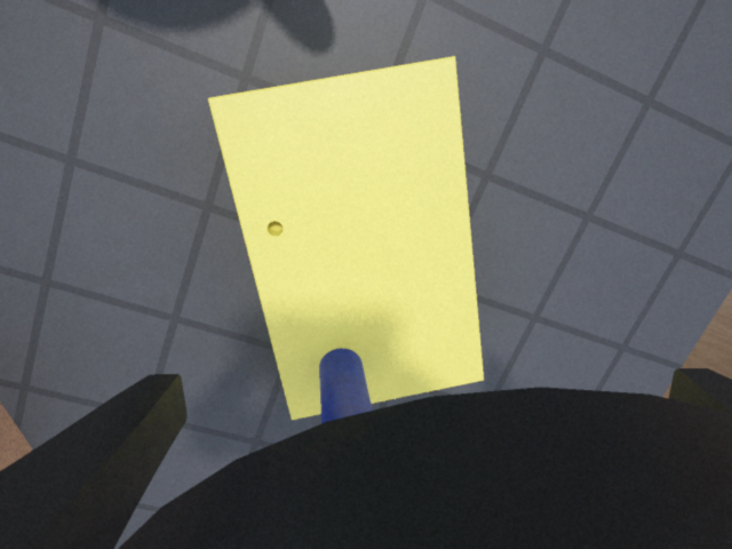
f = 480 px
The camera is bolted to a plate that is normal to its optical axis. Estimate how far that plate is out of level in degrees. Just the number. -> 20
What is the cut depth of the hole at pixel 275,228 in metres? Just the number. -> 0.01
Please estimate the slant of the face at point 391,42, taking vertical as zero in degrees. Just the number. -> 90
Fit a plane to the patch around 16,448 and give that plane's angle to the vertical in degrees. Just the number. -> 0
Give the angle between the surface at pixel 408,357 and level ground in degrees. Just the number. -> 0
